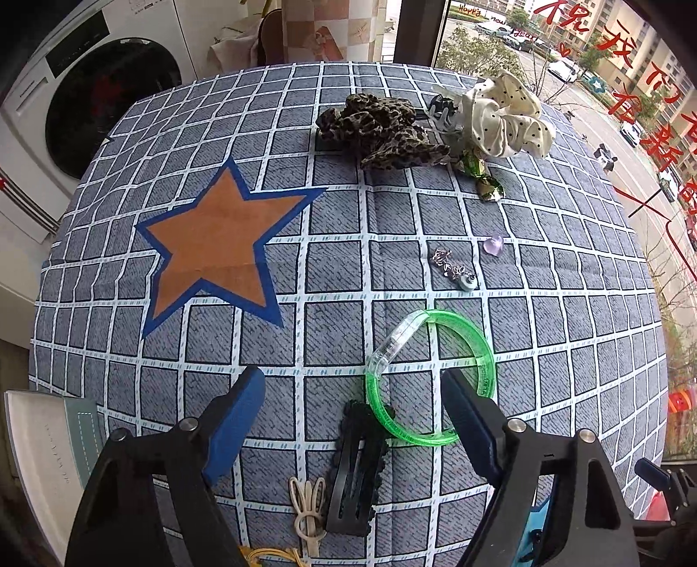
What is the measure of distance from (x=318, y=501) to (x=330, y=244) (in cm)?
16.2

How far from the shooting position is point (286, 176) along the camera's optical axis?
19.4 cm

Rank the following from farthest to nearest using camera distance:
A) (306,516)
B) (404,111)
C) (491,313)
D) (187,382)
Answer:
(404,111) > (491,313) > (187,382) > (306,516)

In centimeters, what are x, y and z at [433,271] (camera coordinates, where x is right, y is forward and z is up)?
(5.4, 17.1, 1.7)

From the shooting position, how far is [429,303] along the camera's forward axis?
164mm

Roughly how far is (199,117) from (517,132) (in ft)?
1.089

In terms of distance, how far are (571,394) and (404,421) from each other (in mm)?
139

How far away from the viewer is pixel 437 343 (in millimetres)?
156

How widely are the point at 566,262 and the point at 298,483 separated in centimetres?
26.5

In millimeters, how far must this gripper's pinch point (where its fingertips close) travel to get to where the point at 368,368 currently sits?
22

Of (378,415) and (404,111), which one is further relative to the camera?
(404,111)

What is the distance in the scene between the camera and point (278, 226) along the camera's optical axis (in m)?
0.178

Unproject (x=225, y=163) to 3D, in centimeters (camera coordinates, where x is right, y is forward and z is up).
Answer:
(-11.3, 20.0, 12.0)

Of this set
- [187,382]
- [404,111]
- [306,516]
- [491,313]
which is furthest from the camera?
[404,111]

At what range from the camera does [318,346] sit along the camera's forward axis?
0.154 metres

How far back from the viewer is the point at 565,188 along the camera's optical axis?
0.701 feet

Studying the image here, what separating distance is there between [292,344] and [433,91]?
13.22 inches

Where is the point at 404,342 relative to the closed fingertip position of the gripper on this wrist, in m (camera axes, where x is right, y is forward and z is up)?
(0.032, 0.024, 0.008)

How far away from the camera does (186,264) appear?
16.7cm

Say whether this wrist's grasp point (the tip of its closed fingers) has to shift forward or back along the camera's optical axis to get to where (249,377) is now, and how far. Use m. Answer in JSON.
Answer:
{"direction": "back", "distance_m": 0.031}

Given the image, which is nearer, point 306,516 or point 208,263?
point 306,516

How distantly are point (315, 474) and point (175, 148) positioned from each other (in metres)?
0.324

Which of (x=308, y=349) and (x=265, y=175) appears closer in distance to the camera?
(x=308, y=349)

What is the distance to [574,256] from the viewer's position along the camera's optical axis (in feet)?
0.597

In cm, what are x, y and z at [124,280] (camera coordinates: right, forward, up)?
(-18.4, 16.0, 1.4)

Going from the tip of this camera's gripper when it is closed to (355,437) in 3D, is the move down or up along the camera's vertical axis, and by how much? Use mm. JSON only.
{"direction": "down", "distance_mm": 42}

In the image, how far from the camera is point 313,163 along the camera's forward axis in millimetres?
199
